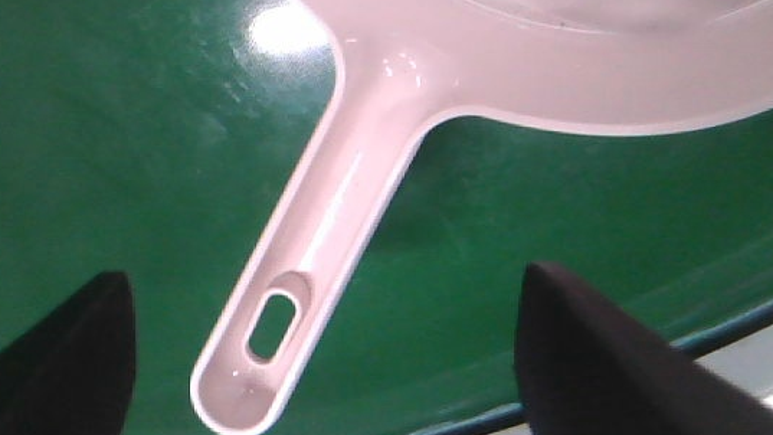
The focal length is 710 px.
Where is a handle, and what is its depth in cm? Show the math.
Position in the image: (377, 118)
Opposite edges: (269, 221), (356, 262)
Apparent size = √((356 - 269)² + (262 - 221)²) = 96 px
Actual size ≈ 2.9 cm
Distance = focal length × actual size / apparent size = 710 × 2.9 / 96 = 21.4 cm
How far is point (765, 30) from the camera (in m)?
0.20
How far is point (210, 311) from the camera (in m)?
0.34
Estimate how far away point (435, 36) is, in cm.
21.7
